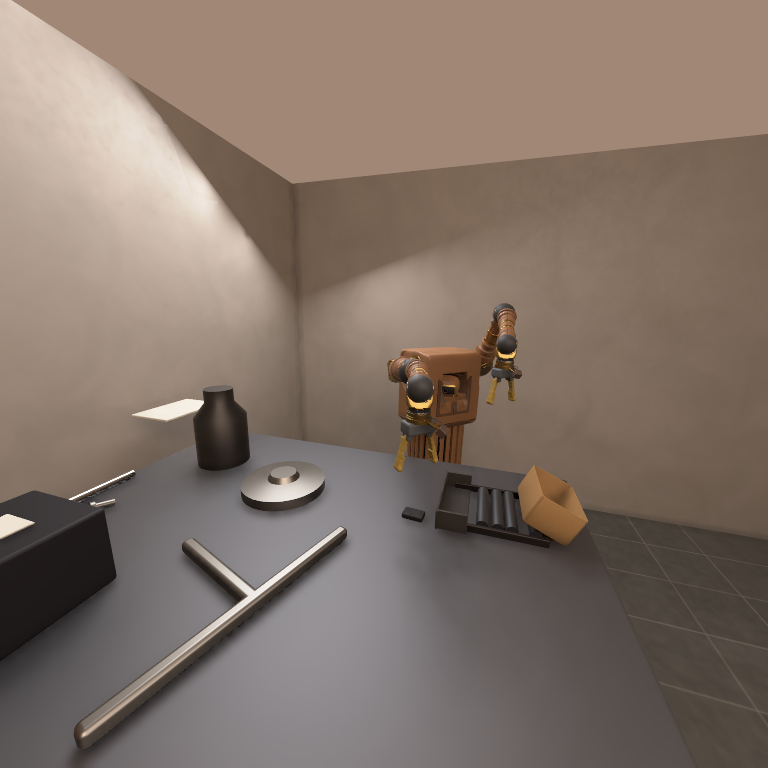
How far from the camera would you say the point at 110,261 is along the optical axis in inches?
53.67

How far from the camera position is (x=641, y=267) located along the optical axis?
6.491ft

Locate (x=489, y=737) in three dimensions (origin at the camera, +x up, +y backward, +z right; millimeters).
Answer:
(-486, -451, 145)

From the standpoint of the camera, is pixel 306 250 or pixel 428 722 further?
pixel 306 250

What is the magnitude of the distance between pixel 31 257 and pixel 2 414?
54.1cm

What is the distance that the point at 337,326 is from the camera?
2646 mm

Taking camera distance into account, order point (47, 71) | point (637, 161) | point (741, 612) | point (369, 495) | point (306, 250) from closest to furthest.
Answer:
point (369, 495) < point (47, 71) < point (741, 612) < point (637, 161) < point (306, 250)

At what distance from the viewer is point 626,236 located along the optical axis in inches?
77.53

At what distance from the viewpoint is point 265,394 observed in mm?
2415

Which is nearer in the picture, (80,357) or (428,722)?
(428,722)

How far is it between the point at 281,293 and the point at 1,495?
182.5cm

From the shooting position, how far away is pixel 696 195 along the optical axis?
6.029 ft

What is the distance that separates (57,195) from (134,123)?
1.654ft

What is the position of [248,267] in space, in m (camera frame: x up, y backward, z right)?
(0.759, -2.137, -0.883)

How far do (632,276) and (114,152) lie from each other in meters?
2.716

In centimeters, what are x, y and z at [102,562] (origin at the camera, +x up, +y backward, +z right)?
(-36.3, -66.7, -57.2)

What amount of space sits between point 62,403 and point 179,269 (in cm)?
80.0

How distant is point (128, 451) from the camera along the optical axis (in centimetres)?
149.9

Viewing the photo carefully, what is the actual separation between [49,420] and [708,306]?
10.730 feet

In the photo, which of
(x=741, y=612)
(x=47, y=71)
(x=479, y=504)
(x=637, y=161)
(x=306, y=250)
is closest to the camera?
(x=479, y=504)

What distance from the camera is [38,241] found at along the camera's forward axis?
114.3cm

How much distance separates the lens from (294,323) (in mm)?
2700

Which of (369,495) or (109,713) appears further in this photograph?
(369,495)
